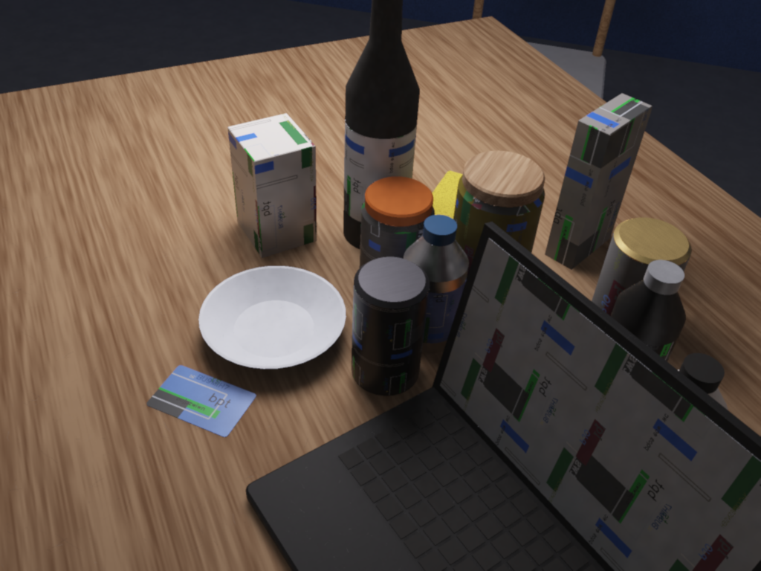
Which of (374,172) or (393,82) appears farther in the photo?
(374,172)

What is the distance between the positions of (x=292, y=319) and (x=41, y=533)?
29.9cm

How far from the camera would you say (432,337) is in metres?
0.74

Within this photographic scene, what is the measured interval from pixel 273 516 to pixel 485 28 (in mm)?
1009

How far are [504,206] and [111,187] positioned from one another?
50.5cm

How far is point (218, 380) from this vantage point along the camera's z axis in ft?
2.34

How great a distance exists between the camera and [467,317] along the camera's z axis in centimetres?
64.2

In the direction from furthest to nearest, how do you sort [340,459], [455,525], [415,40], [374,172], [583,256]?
[415,40] → [583,256] → [374,172] → [340,459] → [455,525]

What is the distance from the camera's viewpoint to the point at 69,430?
0.67m

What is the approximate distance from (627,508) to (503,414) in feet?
0.42

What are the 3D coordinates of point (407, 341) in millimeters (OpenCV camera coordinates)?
(24, 49, 662)

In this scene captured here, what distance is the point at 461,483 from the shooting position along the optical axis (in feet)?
2.06

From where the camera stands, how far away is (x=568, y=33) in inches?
134.32

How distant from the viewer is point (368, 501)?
61.3cm

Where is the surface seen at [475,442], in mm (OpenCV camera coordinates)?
(84, 137, 661)

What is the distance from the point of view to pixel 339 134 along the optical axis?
41.30 inches

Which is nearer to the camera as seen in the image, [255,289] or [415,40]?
[255,289]

